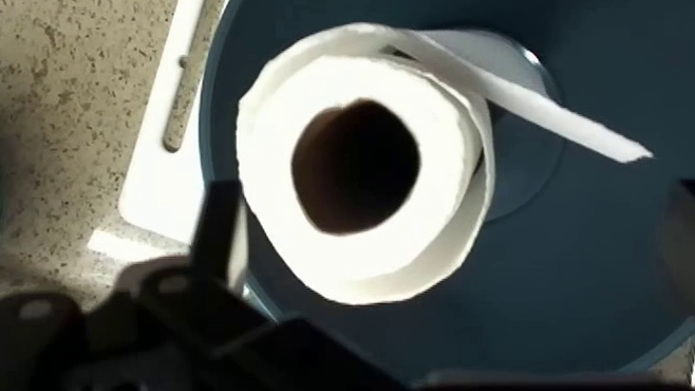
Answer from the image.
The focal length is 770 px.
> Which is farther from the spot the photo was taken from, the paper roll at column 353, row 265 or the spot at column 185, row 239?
The spot at column 185, row 239
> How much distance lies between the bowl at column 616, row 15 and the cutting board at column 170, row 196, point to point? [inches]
12.6 inches
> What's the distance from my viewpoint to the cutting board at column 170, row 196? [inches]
21.9 inches
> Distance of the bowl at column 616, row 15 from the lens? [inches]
17.6 inches
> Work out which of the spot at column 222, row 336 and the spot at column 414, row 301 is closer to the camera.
The spot at column 222, row 336
